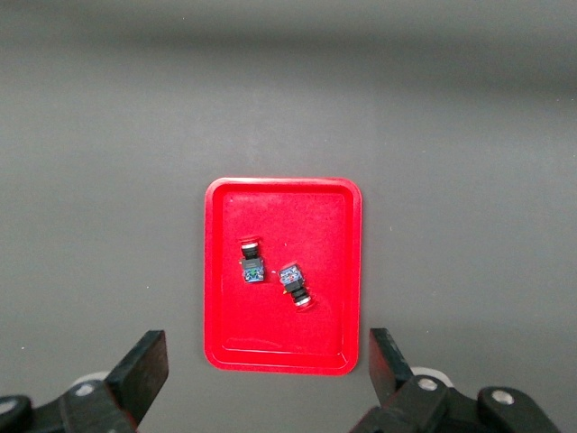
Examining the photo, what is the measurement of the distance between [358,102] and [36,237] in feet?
2.128

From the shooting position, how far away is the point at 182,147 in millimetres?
631

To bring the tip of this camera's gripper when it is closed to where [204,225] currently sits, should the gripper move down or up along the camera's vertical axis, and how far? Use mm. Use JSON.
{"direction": "up", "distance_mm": 52}

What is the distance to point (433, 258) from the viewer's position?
597 mm

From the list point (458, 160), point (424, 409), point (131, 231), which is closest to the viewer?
point (424, 409)

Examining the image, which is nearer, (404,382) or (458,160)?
(404,382)

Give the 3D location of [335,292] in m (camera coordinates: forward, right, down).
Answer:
(0.613, 0.078, 0.127)

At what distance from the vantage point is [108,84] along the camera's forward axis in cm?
64.0

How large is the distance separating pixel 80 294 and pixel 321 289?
17.84 inches

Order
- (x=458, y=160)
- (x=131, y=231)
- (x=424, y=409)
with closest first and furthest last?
(x=424, y=409) < (x=458, y=160) < (x=131, y=231)

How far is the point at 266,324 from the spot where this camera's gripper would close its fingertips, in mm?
478

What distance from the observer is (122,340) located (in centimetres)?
65.0

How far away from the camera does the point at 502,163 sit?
0.583 meters

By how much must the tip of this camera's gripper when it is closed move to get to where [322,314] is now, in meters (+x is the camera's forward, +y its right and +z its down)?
(0.451, 0.065, 0.103)

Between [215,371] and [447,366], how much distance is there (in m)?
0.410

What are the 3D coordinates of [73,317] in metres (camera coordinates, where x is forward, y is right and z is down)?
(0.657, -0.413, 0.184)

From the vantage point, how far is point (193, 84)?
62.6 cm

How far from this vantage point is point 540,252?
0.581m

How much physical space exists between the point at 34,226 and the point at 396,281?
67.9 cm

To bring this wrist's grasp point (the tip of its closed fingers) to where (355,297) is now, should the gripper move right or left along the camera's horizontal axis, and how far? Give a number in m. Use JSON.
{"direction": "right", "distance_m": 0.119}

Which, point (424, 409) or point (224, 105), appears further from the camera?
point (224, 105)

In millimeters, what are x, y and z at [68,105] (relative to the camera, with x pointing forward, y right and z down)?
(648, -418, -216)

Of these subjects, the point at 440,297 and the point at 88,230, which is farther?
the point at 88,230

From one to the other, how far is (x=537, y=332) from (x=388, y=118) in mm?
442

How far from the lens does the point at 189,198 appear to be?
0.632 m

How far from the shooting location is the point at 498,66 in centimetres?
58.1

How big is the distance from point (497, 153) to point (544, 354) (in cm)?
34.9
